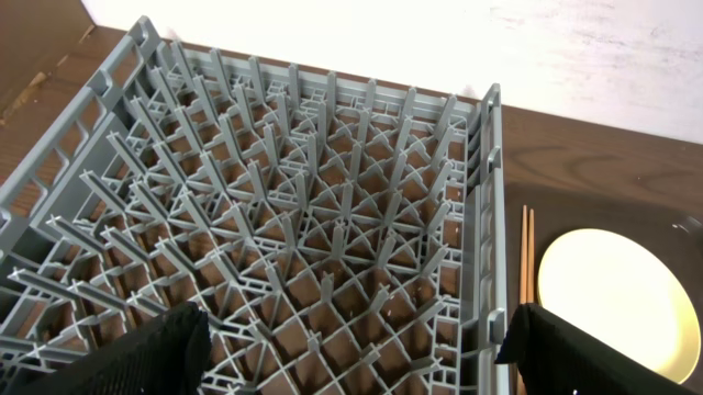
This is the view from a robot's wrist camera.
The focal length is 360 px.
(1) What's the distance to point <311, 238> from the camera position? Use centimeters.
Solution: Roughly 43.2 cm
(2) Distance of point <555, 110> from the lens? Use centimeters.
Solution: Roughly 57.9 cm
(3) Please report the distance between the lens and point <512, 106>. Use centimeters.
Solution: Roughly 59.0 cm
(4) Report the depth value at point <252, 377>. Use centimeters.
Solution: Roughly 35.3 cm
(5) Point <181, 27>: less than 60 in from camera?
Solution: Yes
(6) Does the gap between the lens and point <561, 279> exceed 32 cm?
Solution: Yes
